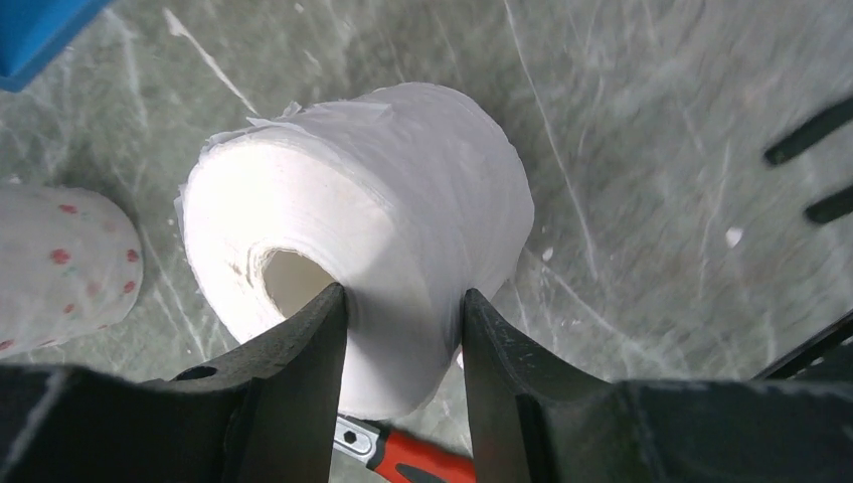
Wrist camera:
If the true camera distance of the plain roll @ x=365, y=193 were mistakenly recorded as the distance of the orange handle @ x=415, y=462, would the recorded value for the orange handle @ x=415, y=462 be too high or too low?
too low
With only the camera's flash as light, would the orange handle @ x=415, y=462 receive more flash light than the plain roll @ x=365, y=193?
no
